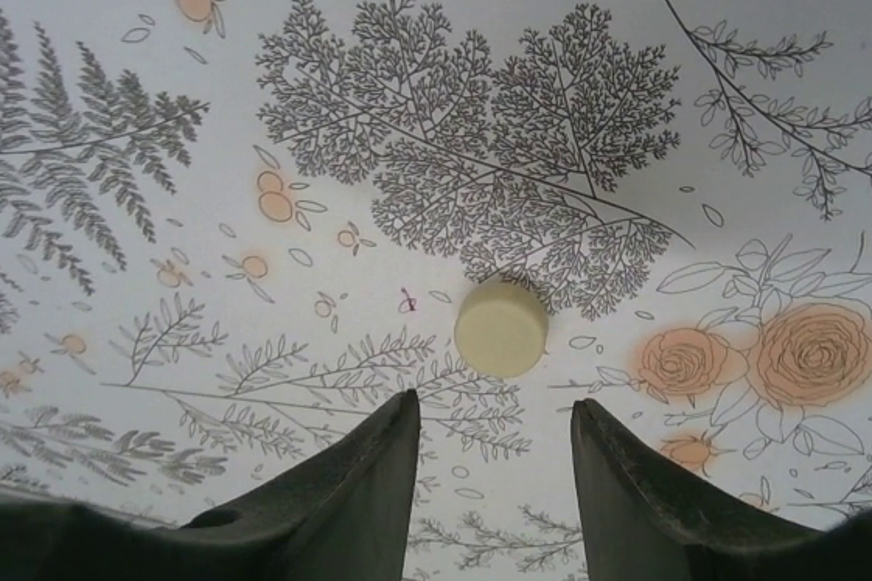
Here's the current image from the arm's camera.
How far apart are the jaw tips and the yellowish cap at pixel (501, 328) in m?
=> My estimate: 0.048 metres.
